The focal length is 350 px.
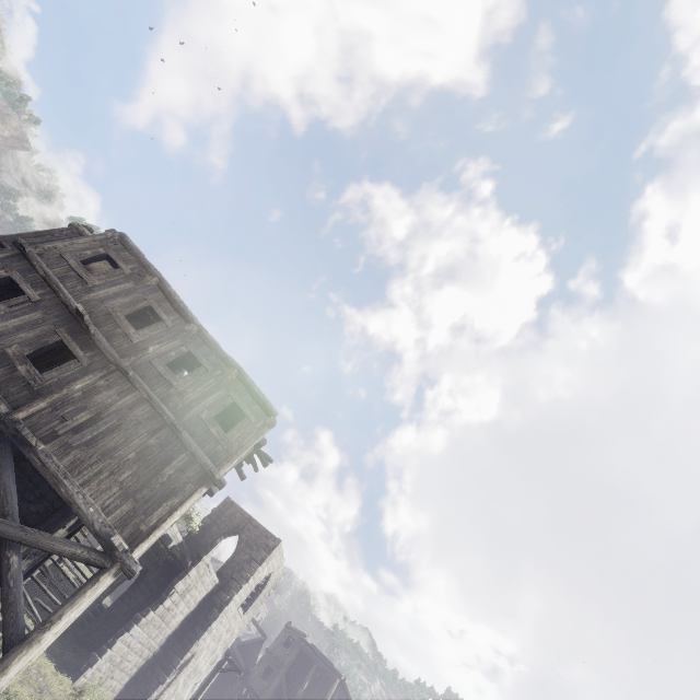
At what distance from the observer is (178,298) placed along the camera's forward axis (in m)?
12.9

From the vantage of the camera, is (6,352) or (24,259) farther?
(24,259)

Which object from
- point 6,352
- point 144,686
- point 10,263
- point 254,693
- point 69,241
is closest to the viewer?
point 6,352

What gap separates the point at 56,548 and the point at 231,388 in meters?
5.95

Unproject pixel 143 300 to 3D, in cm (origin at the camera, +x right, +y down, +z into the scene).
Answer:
(-718, -173, 1220)

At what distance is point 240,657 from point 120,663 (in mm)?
19723

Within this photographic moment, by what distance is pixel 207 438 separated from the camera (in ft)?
36.9

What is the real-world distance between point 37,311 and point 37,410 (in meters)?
3.08

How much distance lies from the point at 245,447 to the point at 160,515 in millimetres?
2984

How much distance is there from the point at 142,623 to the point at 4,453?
15.4 meters

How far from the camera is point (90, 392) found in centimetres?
1005

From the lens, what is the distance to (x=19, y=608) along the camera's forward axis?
7680 millimetres

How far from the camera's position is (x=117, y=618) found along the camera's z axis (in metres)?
21.3

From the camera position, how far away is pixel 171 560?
23.4m

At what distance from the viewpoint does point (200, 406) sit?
11.5m

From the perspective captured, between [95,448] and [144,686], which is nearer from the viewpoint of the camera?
[95,448]

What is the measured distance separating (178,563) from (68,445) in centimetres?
1677

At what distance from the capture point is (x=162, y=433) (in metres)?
10.6

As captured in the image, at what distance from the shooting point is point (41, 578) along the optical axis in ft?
69.4

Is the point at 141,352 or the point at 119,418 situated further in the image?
the point at 141,352

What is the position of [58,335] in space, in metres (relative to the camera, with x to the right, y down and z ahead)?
(-8.54, -0.43, 10.25)

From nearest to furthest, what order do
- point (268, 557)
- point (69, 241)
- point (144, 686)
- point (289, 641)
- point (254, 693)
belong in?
1. point (69, 241)
2. point (144, 686)
3. point (268, 557)
4. point (254, 693)
5. point (289, 641)

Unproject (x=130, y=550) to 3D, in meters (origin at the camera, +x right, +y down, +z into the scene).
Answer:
(-5.64, 5.17, 9.01)
